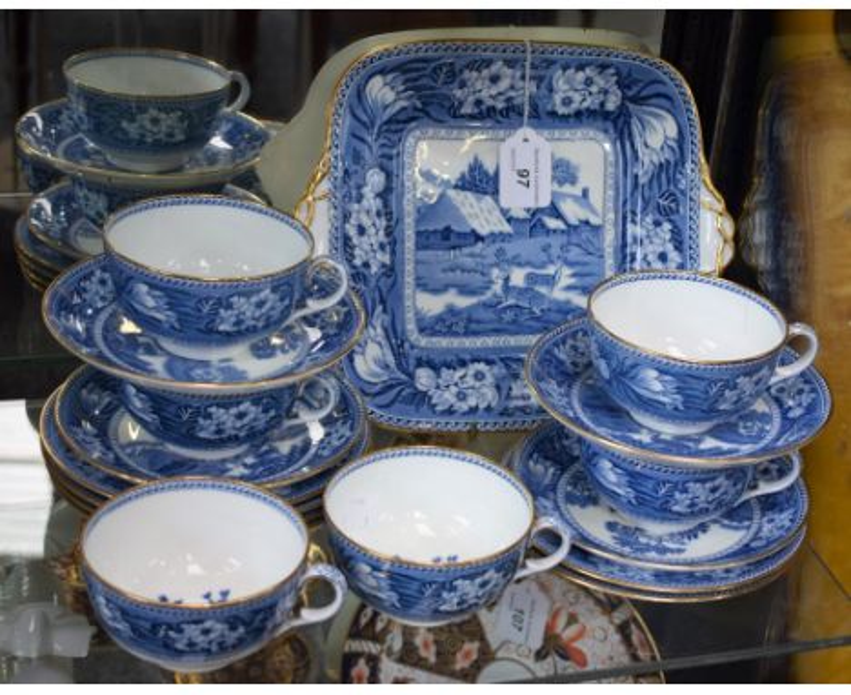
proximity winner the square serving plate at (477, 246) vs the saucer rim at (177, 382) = saucer rim
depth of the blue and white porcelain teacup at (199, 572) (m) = 1.025
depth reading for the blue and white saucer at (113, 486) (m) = 1.040
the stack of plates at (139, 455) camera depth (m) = 1.058
